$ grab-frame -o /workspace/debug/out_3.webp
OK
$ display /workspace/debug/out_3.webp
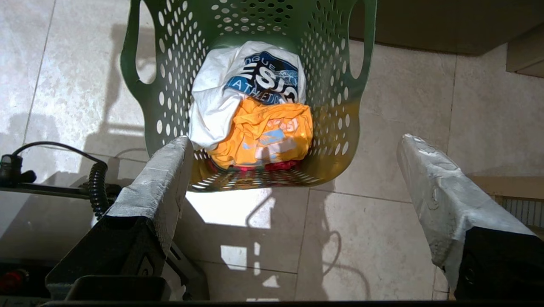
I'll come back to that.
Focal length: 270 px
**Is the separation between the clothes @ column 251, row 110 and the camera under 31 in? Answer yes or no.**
yes

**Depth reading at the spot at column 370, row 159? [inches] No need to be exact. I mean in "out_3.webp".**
The depth is 26 in.

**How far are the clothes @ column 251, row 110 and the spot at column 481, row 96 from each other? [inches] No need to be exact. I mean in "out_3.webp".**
My estimate is 24 in.

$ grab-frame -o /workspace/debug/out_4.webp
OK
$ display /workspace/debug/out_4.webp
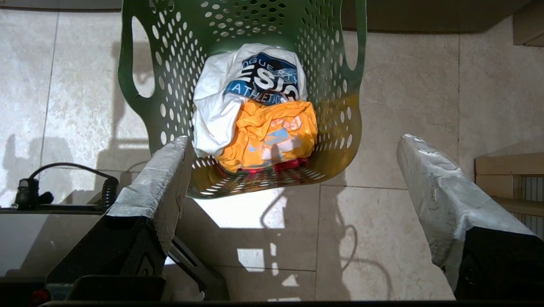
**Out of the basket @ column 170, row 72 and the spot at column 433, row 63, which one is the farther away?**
I'd go with the spot at column 433, row 63.

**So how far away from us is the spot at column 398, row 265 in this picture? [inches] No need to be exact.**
25 in, roughly.

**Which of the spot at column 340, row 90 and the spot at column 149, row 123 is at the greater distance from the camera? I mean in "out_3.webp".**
Looks like the spot at column 340, row 90.

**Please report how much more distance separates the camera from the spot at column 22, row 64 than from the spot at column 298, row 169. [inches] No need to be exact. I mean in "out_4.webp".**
5 in behind.

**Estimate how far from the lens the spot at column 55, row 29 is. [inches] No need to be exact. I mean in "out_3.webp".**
The depth is 25 in.

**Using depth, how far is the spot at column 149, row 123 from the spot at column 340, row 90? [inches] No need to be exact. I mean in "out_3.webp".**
Just about 11 in.

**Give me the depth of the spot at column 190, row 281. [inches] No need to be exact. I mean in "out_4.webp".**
Approximately 17 in.

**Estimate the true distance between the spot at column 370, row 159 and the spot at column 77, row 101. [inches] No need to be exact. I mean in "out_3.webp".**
I'd say 28 in.

